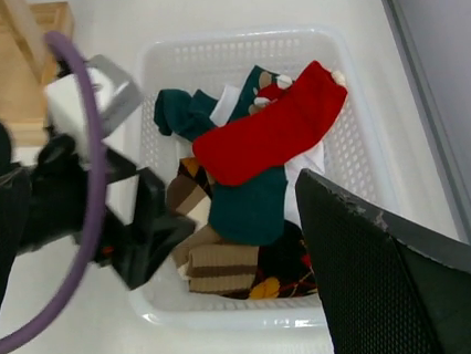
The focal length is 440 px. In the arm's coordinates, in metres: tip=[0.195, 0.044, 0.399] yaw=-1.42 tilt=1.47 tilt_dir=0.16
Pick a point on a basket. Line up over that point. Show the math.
Basket: at (270, 136)
Going straight down, the gripper lands at: (195, 320)
Offset right in the picture ≈ 0.098 m
Offset up in the picture ≈ 0.217 m
Picture right, in the arm's axes = (cos(yaw), sin(yaw)) = (cos(-1.42), sin(-1.42)) = (0.150, -0.989)
Picture up, in the arm's axes = (-sin(yaw), cos(yaw)) = (0.989, 0.150)
Move = offset right * picture right + offset up * picture up = 0.098 * (0.150, -0.989) + 0.217 * (0.989, 0.150) = (0.229, -0.064) m
Target = tip + move = (0.195, 0.044) + (0.229, -0.064) = (0.424, -0.020) m
Length of the move = sqrt(0.229^2 + (-0.064)^2) = 0.238 m
Lined up before moving (within 0.02 m)? 0.238 >= 0.02, so no
